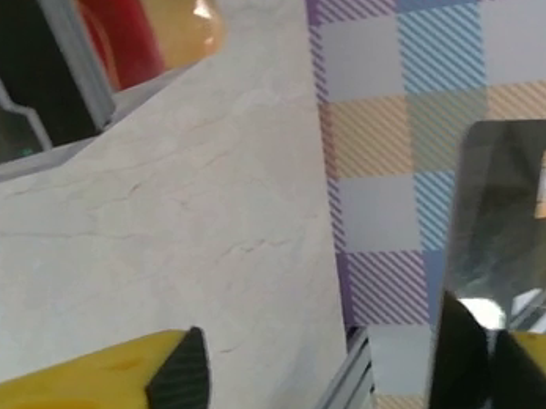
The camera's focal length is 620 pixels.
the dark glossy credit card located at (531, 239) depth along approach from the gripper tips ... 18 mm
tool-frame planar TCP move to the dark glossy credit card located at (531, 239) ... right: 31 mm; up: 10 mm
